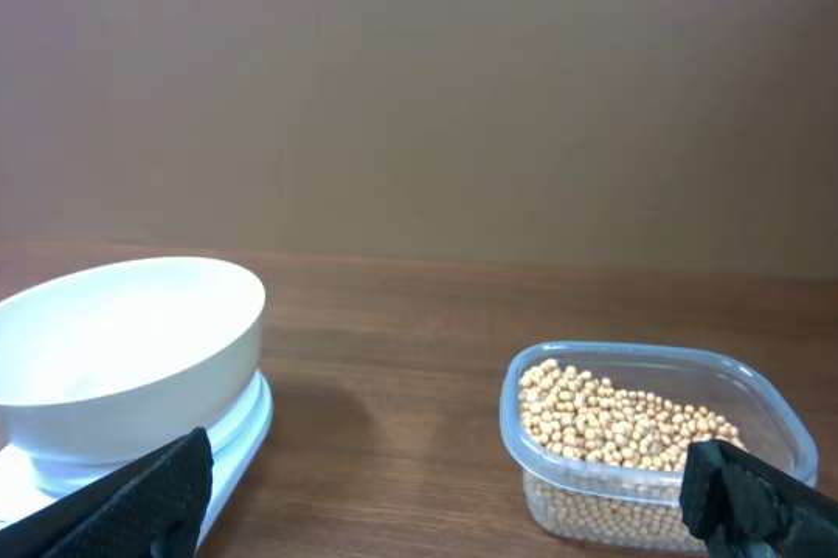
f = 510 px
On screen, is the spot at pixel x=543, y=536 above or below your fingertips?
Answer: below
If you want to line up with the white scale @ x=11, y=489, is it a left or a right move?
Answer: left
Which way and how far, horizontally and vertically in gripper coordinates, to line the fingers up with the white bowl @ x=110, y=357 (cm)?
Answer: 24.7 cm to the left, then 12.7 cm down
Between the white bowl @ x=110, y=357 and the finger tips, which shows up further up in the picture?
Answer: the white bowl @ x=110, y=357
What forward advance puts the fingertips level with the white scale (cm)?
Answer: approximately 13.4 cm
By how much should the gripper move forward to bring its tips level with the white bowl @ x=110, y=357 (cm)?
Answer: approximately 22.6 cm
